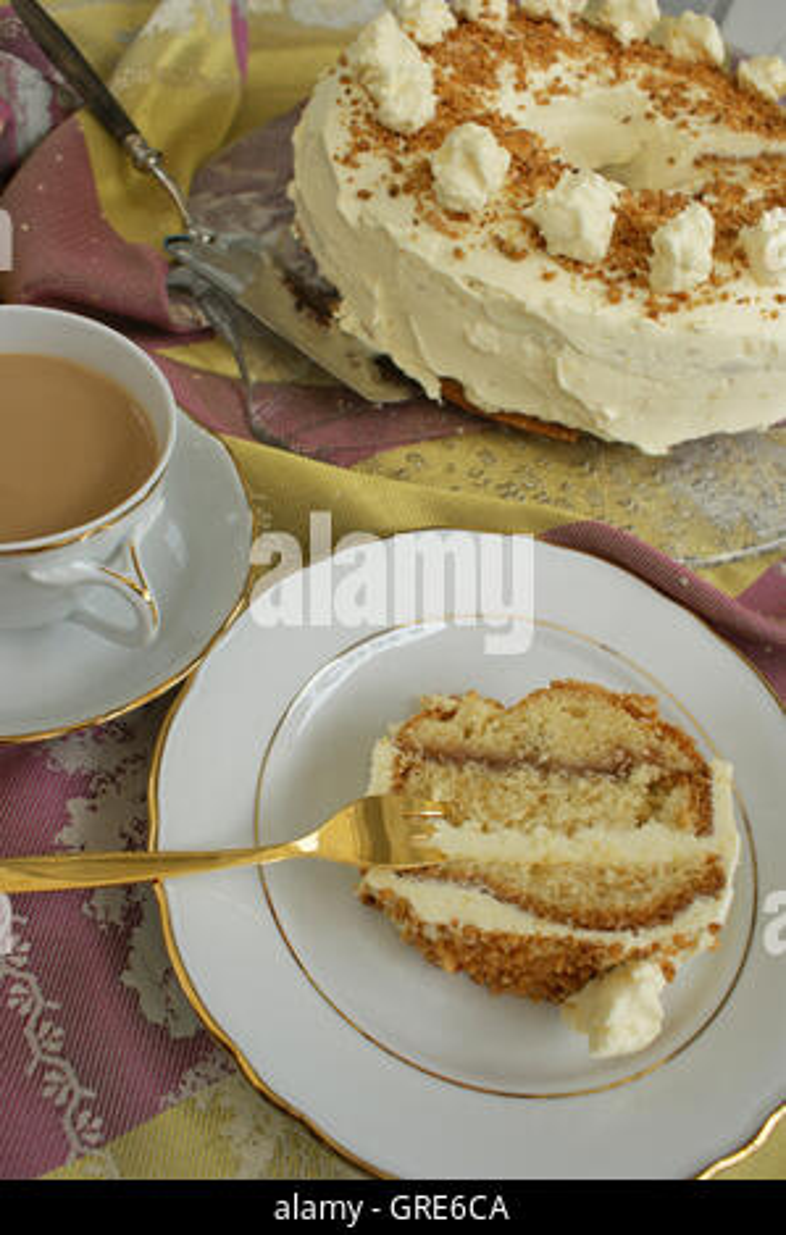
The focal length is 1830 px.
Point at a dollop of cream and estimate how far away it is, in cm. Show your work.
Position in the image: (393, 74)
Edge pixels: (371, 22), (416, 130)
Span in pixels = √((416 − 371)² + (130 − 22)²) = 117 px
Real span ≈ 4.0 cm
Depth = focal length × real span / span in pixels = 1830 × 4.0 / 117 = 62.6 cm
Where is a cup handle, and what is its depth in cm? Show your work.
Position in the image: (114, 584)
Edge pixels: (30, 571), (159, 624)
Span in pixels = √((159 − 30)² + (624 − 571)²) = 139 px
Real span ≈ 3.7 cm
Depth = focal length × real span / span in pixels = 1830 × 3.7 / 139 = 48.7 cm
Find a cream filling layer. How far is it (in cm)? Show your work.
Position in the image: (566, 850)
Edge pixels: (369, 886), (734, 868)
Span in pixels = √((734 − 369)² + (886 − 868)²) = 365 px
Real span ≈ 9.4 cm
Depth = focal length × real span / span in pixels = 1830 × 9.4 / 365 = 47.1 cm
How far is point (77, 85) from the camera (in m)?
0.680
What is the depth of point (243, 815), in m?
0.474
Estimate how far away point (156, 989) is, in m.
0.467
